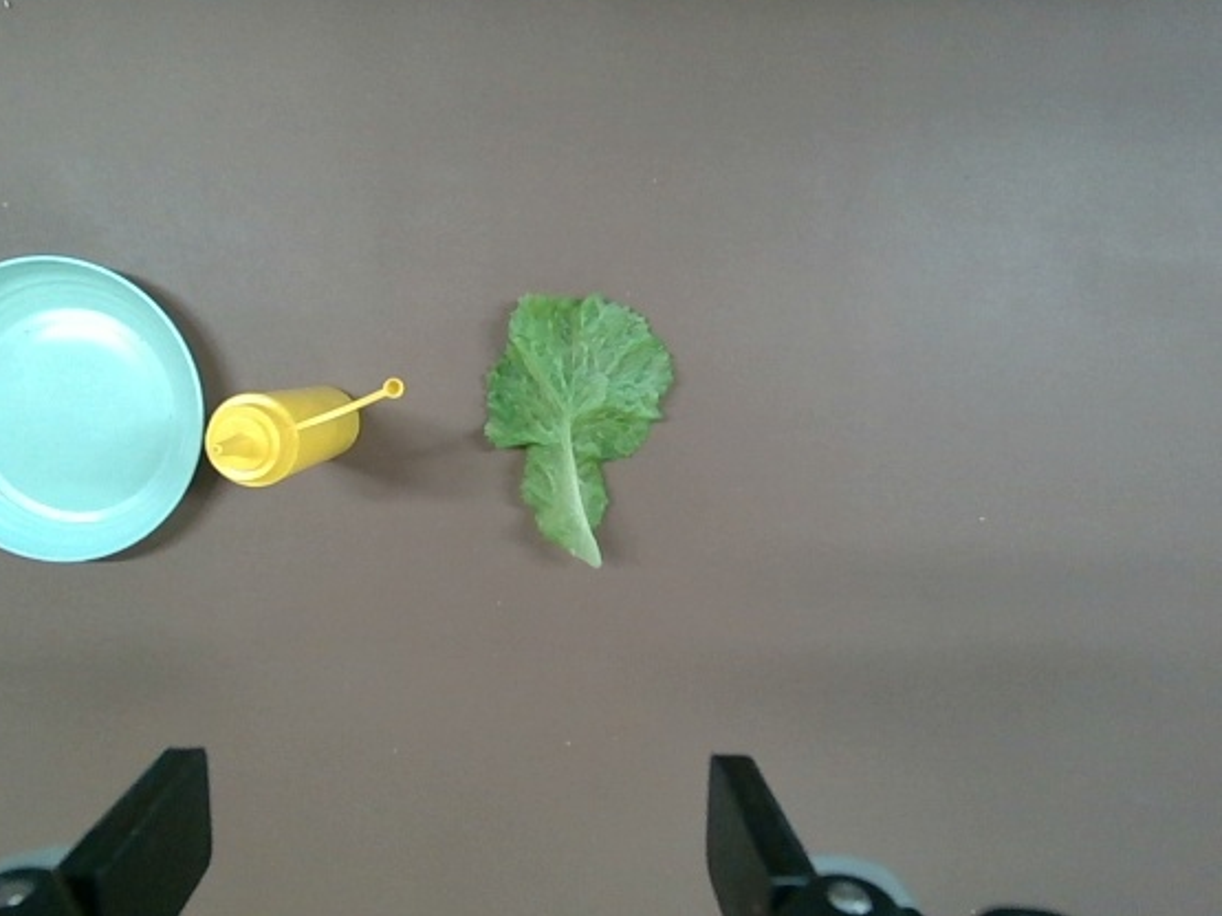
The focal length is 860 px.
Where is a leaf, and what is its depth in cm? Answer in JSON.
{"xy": [584, 373], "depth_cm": 54.0}
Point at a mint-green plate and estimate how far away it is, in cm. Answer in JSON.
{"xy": [56, 399], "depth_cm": 56.6}
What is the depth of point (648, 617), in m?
0.58
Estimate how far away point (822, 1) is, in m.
0.53
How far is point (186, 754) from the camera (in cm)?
14.2
